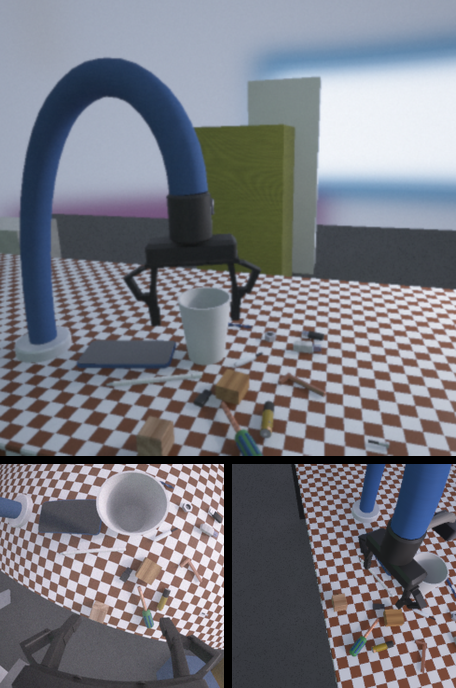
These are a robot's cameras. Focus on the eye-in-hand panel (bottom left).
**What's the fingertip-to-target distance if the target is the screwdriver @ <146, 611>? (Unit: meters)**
0.140

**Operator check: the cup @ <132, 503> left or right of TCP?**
right

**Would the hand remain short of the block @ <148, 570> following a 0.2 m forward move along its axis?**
no

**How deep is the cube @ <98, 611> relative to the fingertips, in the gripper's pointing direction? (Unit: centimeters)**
10.1

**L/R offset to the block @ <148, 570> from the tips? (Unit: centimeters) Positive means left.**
-4.6

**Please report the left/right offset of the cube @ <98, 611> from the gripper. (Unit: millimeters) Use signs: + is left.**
51

